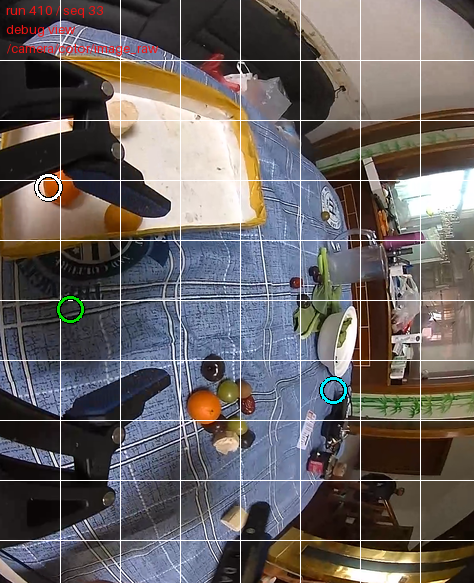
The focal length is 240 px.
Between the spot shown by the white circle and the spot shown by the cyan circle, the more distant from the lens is the spot shown by the cyan circle.
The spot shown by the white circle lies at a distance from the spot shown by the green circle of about 95 millimetres.
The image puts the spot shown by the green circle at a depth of 145 millimetres.
